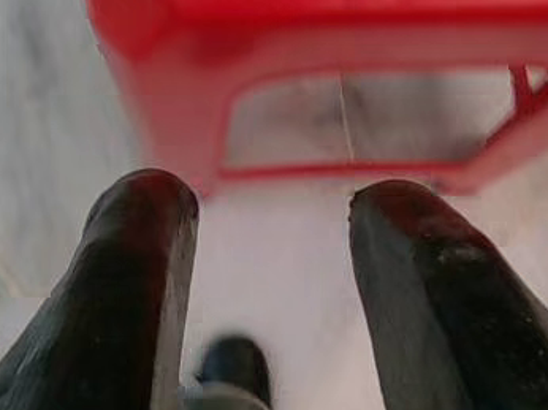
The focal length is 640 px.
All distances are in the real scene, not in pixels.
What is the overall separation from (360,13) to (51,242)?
511 millimetres

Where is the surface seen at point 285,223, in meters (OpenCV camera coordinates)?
(0.009, 0.018, 0.652)

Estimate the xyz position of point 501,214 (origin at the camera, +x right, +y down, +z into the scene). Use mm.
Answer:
(231, 9, 667)

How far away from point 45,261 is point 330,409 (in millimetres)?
321

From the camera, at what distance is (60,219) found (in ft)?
2.113

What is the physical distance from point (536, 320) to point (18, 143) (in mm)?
655

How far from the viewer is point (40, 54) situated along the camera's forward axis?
650 mm

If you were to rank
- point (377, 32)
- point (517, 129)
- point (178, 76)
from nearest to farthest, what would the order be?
1. point (377, 32)
2. point (178, 76)
3. point (517, 129)

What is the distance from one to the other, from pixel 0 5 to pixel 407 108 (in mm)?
442

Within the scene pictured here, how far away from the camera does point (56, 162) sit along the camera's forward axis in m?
0.646

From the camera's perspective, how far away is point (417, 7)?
0.704 ft

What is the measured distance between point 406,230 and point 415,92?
606 mm

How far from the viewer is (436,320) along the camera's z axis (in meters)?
0.068

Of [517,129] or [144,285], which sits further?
[517,129]

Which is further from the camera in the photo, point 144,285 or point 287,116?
point 287,116

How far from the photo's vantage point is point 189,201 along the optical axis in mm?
103

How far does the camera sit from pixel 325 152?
0.656 metres

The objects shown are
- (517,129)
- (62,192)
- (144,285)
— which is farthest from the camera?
(62,192)

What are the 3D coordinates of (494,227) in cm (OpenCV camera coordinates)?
(22.5, 2.2, 66.8)

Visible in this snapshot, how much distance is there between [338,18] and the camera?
21.3 cm

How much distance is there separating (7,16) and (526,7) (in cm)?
58.6

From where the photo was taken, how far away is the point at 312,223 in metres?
0.654
